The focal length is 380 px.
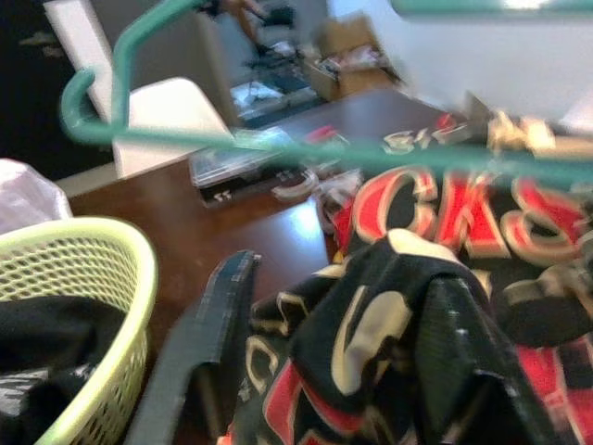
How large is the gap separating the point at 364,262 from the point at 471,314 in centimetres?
3.1

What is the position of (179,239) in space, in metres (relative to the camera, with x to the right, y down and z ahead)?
(-0.153, 0.024, 0.494)

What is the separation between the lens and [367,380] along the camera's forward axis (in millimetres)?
86

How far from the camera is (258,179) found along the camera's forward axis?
537 mm

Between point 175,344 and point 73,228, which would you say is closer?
point 175,344

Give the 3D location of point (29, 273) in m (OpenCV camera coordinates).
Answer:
(-0.278, 0.055, 0.393)

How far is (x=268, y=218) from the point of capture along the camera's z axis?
48.8 cm

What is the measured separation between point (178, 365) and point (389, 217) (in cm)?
19.2

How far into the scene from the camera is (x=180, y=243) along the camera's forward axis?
48.6cm

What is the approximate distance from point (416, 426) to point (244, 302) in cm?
4.5

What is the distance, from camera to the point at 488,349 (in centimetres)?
6.7

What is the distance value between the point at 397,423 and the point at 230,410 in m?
0.041

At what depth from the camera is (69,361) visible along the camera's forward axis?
0.933ft

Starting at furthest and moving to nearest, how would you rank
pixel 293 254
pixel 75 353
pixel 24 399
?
pixel 293 254
pixel 75 353
pixel 24 399

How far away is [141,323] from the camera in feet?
0.781

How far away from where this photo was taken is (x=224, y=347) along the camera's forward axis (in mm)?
69

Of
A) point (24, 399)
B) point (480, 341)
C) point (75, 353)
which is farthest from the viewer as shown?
point (75, 353)

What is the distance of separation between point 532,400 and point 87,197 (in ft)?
2.419

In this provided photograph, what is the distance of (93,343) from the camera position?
308 millimetres

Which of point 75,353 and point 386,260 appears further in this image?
point 75,353

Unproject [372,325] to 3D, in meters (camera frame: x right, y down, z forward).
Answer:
(0.017, 0.024, 0.086)

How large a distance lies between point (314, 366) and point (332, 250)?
0.317 m
